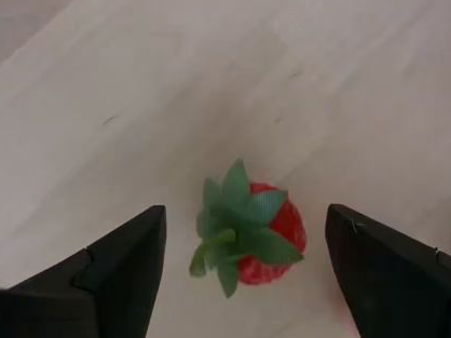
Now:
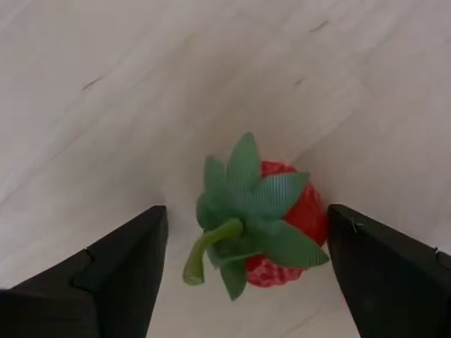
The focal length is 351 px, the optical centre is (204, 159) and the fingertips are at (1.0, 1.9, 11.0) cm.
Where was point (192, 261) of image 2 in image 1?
[197, 258]
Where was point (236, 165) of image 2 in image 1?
[229, 186]
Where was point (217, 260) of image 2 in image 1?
[215, 260]
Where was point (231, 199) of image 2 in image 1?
[225, 212]
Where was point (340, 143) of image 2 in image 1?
[313, 166]
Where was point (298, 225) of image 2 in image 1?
[281, 232]
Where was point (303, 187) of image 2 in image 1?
[283, 202]
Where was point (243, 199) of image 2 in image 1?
[235, 212]
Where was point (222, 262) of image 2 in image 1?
[219, 262]
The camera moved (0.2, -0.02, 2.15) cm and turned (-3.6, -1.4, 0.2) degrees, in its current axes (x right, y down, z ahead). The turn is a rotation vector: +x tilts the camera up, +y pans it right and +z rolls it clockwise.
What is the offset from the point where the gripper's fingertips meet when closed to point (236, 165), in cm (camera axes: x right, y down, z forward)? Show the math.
In image 1: (229, 186)
Lens distortion: small
With the camera's turn undone = (229, 186) rotated by (3.6, 1.4, -0.2) degrees = (238, 164)
Shift in x = 238 − 236 = 2 px, too small to triangulate
Estimated depth ≈ 9.1 cm
Right of the camera = (x − centre x) × depth ÷ focal length = (236 − 204) × 9.1 ÷ 351 = 0.8 cm
Down from the camera = (y − centre y) × depth ÷ focal length = (165 − 159) × 9.1 ÷ 351 = 0.2 cm
Offset = (right, down, depth) − fingertips = (0.8, 0.2, 9.1) − (1.0, 1.9, 11.0) = (-0.2, -1.7, -1.9) cm
Is that point where the fingertips would close? no
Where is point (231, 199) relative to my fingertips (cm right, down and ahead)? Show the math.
In image 1: (225, 212)
Lens distortion: small
With the camera's turn undone = (225, 212) rotated by (3.6, 1.4, -0.2) degrees = (234, 190)
Shift in y = 190 − 199 = -9 px, too small to triangulate
Estimated depth ≈ 9.0 cm
Right of the camera = (x − centre x) × depth ÷ focal length = (231 − 204) × 9.0 ÷ 351 = 0.7 cm
Down from the camera = (y − centre y) × depth ÷ focal length = (199 − 159) × 9.0 ÷ 351 = 1.0 cm
Offset = (right, down, depth) − fingertips = (0.7, 1.0, 9.0) − (1.0, 1.9, 11.0) = (-0.3, -0.9, -2.0) cm
Is that point where the fingertips would close? maybe
